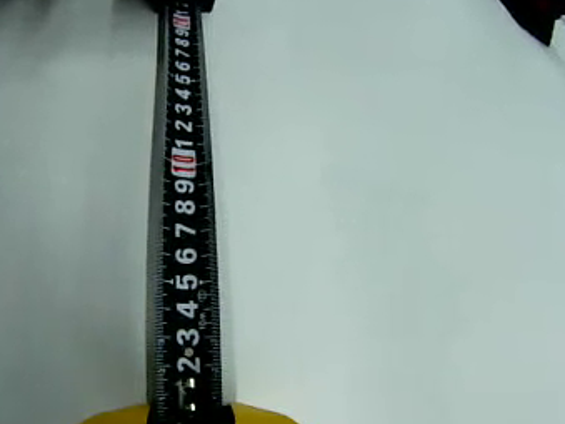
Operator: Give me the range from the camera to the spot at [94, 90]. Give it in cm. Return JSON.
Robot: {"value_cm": 15.9}
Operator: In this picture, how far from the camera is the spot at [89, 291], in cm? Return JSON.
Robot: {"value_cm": 12.4}
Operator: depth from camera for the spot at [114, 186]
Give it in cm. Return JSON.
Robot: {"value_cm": 14.3}
